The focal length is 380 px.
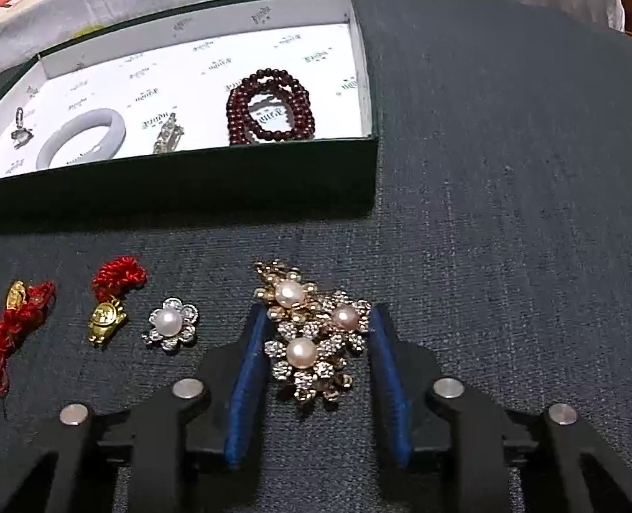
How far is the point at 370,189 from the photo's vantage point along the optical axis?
0.157 m

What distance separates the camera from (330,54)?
24.2cm

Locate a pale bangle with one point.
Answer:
[82,137]

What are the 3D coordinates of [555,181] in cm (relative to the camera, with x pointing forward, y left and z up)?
(16.2, -12.0, 3.5)

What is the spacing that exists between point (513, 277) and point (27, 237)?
0.806 feet

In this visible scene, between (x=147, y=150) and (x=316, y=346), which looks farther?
(x=147, y=150)

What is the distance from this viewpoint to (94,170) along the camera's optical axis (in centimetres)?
14.5

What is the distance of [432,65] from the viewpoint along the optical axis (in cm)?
23.6

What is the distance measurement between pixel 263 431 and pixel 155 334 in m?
0.054

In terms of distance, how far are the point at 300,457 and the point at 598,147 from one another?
223 mm

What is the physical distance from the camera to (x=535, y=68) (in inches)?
9.10

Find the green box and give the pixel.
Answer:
(147, 187)

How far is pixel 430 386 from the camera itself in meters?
0.081

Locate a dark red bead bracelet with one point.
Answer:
(269, 112)

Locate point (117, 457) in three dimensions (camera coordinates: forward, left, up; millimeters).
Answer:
(65, 41, -44)

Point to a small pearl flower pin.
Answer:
(172, 325)

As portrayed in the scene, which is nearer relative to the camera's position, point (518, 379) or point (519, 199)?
point (518, 379)

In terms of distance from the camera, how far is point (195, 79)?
0.242 m

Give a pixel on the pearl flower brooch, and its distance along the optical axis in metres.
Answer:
(312, 337), 0.123 metres

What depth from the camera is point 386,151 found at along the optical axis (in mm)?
183

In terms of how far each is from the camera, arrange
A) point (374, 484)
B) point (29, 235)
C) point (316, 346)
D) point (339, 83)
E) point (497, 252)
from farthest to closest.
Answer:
point (339, 83) > point (29, 235) > point (497, 252) > point (316, 346) > point (374, 484)

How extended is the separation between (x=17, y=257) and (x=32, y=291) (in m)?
0.040

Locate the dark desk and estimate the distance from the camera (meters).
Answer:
[539, 193], 0.158 meters
